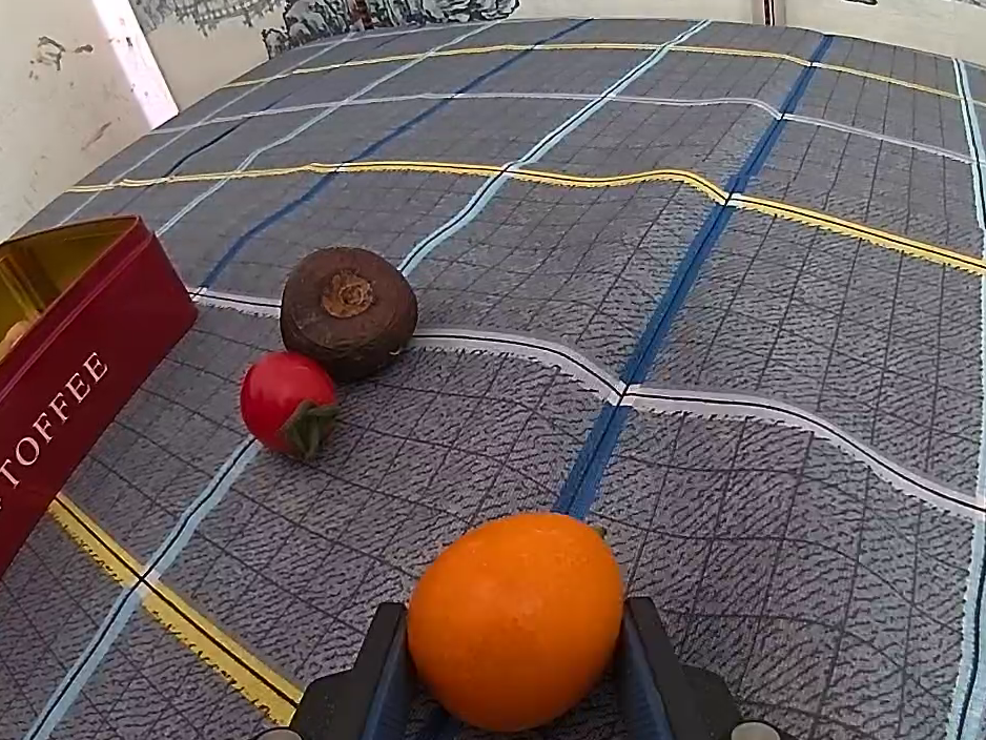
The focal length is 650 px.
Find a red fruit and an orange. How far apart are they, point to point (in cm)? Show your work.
Red fruit: at (287, 398), depth ≈ 16.4 cm
Orange: at (515, 616), depth ≈ 10.0 cm
Offset in the image plane ≈ 7.3 cm
Depth offset = 16.4 − 10.0 = 6.4 cm
Straight-line distance = √(offset in the image plane² + depth offset²) = √(7.3² + 6.4²) = 9.7 cm
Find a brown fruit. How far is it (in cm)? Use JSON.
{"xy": [346, 308], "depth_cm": 18.2}
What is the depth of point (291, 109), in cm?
43.6
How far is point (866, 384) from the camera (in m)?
0.157
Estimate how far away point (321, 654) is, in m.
0.136
